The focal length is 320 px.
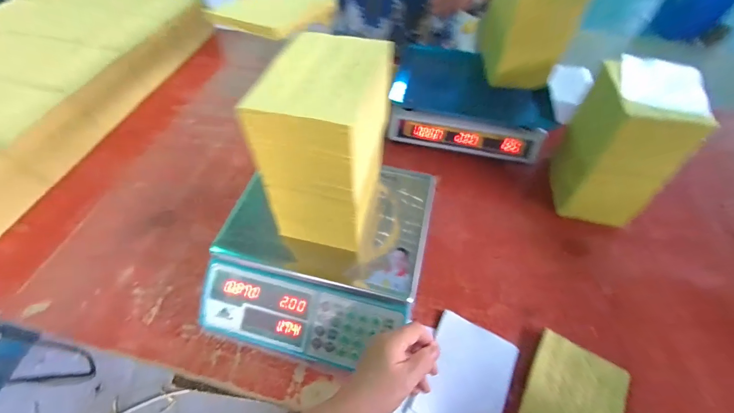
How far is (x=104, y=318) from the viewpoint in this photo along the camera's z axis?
19.76 inches

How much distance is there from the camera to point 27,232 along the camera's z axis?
580mm

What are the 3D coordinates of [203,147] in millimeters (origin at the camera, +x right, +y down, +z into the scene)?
(-358, -129, 694)

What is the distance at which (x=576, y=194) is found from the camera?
0.593 meters

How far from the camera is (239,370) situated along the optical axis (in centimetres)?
45.6

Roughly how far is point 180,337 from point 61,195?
40.2 cm

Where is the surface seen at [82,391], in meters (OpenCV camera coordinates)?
(-1.092, 0.710, 1.220)

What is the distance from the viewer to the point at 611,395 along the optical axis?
0.429m

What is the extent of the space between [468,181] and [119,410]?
140.8cm

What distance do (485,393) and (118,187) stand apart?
75.4 centimetres

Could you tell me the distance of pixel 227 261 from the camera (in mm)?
462

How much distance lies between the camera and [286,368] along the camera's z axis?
46.5 cm

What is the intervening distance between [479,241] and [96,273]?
0.673 m

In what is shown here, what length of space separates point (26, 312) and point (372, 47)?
26.05 inches

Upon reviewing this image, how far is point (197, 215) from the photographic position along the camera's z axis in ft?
2.067

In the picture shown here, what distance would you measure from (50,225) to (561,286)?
36.02 inches

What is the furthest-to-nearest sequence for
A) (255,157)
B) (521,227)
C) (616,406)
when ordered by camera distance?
(521,227)
(616,406)
(255,157)

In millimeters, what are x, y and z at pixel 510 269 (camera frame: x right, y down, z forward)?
(243, 108, 539)

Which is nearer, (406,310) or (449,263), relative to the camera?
(406,310)

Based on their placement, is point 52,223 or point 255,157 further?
point 52,223

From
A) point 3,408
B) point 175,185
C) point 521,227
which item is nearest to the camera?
point 521,227

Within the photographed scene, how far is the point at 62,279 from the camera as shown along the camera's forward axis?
1.766 feet

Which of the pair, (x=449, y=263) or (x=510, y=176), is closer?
(x=449, y=263)
